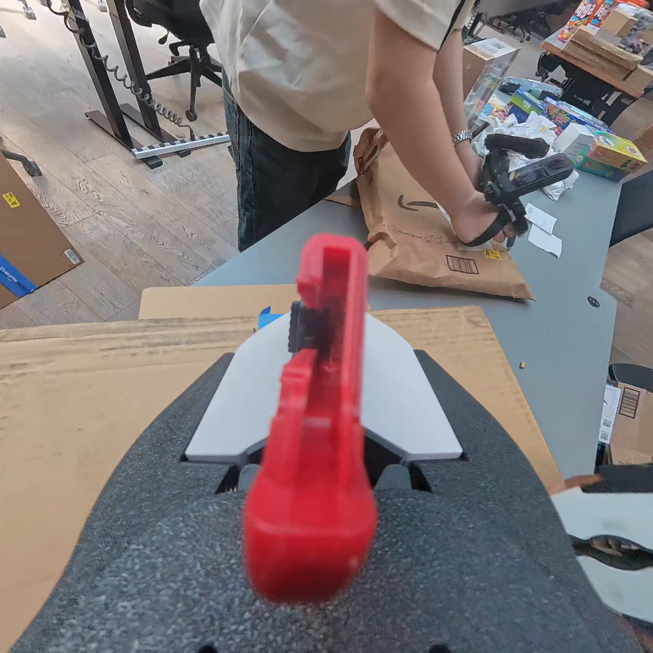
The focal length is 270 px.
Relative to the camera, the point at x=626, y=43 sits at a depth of 183.3 cm.
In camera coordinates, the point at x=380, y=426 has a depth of 7.0 cm.
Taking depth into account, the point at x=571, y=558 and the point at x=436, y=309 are 25.7 cm apart.
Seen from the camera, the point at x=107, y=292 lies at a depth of 118.2 cm.
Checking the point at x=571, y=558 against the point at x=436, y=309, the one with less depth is the point at x=571, y=558.
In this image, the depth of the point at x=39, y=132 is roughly 151.4 cm.
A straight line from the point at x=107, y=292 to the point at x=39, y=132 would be 117.6 cm long.
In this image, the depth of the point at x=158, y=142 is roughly 168.8 cm.
